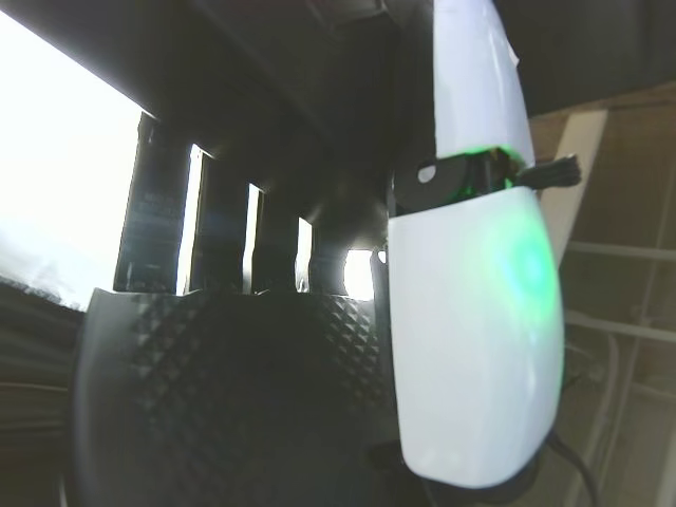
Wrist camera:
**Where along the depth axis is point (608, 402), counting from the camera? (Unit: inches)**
71.7 inches

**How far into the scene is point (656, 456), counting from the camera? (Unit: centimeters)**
167.6 centimeters

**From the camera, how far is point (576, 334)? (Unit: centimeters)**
194.6 centimeters

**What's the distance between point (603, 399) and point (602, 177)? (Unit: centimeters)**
125.5 centimeters

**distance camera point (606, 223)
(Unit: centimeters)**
197.3 centimeters

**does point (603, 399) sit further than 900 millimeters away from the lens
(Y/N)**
Y

